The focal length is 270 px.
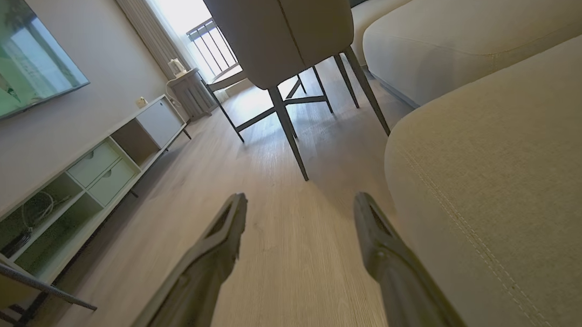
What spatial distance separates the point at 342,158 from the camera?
1.140 metres

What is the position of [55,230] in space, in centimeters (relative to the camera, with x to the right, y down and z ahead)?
(-147.3, 41.9, 165.1)

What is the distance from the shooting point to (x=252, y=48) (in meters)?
0.881

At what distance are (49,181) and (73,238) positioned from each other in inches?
13.55

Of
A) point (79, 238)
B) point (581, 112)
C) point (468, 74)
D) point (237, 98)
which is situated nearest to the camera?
point (581, 112)

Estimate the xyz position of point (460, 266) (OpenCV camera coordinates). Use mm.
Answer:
(187, 114, 287)

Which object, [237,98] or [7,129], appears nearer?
[7,129]

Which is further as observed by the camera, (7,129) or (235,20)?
(7,129)

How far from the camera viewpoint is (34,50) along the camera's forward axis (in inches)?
83.95

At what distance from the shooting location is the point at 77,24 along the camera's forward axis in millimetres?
2690

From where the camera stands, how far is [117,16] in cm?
333.9

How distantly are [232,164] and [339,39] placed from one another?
1.079 metres

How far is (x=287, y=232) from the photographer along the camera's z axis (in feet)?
3.058

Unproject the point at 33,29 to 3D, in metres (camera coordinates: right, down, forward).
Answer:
(-2.224, -1.157, 2.194)

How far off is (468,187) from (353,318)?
436 millimetres

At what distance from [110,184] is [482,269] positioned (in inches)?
80.20

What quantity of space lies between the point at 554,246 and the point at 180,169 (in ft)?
7.443

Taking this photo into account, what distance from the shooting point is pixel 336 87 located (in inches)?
74.48

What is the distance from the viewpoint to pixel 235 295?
819 mm

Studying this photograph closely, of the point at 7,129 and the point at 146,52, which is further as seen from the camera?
the point at 146,52

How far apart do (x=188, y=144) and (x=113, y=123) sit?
0.730m

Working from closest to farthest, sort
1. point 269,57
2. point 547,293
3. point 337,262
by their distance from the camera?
point 547,293 → point 337,262 → point 269,57

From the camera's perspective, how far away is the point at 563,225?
8.60 inches
